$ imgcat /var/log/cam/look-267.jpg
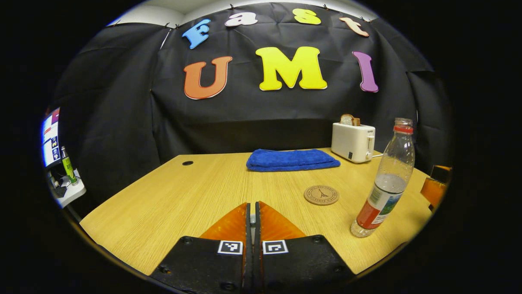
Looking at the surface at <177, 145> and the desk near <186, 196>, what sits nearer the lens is the desk near <186, 196>.
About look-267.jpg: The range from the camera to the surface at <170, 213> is 22 cm.
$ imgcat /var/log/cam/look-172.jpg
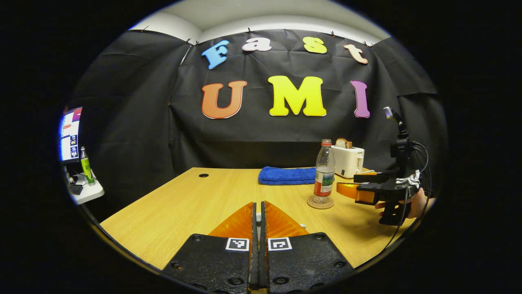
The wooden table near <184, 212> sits 27 cm from the camera.
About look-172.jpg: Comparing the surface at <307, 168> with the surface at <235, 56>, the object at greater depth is the surface at <235, 56>.
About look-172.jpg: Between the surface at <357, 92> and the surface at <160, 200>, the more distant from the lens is the surface at <357, 92>.
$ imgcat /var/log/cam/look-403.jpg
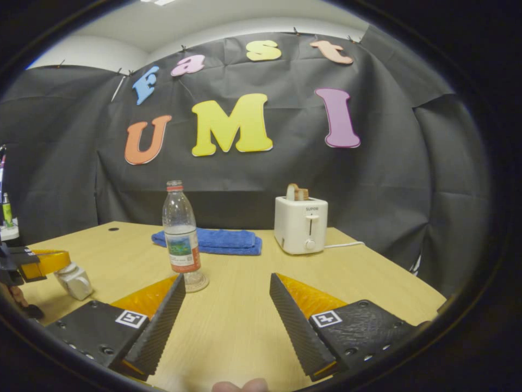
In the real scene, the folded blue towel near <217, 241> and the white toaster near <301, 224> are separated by 24 cm, point to point.
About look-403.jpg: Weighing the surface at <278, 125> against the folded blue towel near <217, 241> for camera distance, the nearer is the folded blue towel near <217, 241>.
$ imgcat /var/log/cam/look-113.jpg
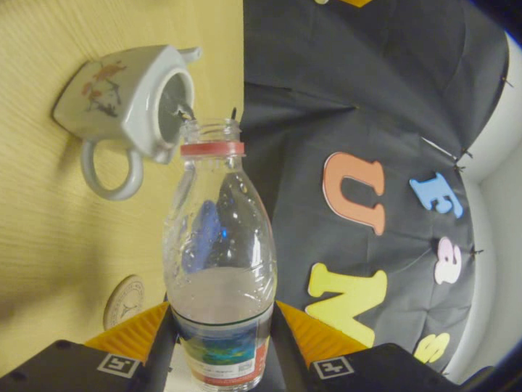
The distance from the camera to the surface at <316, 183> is 72 cm.
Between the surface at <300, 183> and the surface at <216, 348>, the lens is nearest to the surface at <216, 348>.
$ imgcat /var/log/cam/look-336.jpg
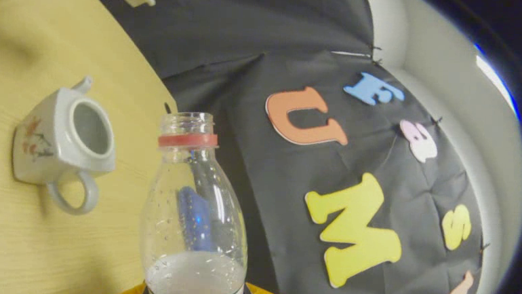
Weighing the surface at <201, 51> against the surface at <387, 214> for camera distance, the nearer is the surface at <387, 214>.
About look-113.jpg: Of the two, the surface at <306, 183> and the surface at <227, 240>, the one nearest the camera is the surface at <227, 240>.
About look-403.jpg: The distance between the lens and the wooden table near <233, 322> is 19 cm.
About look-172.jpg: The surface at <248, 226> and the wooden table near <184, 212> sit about 29 cm from each other.
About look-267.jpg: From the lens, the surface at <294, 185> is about 35 cm away.
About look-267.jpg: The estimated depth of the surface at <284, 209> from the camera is 26 cm.
